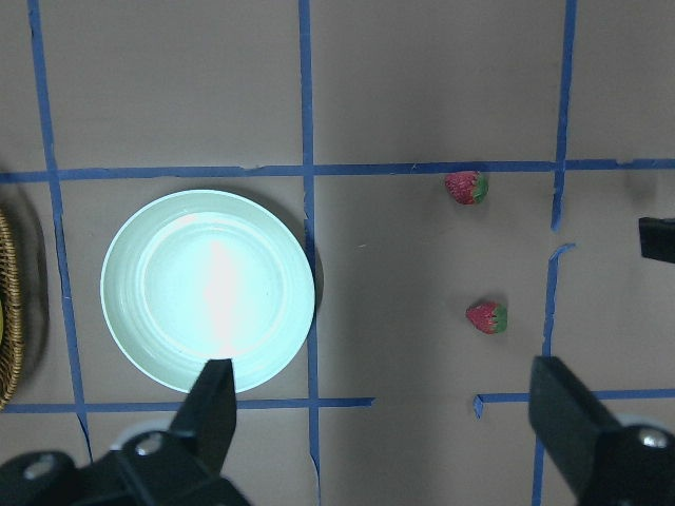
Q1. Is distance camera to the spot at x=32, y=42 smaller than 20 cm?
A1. No.

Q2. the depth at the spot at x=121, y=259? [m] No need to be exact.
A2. 0.46 m.

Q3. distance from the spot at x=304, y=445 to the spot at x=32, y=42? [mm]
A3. 461 mm.

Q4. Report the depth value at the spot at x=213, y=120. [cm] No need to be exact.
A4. 45 cm.

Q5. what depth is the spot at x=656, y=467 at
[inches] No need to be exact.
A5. 4 in.

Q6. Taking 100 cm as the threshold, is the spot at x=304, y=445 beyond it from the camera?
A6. No.

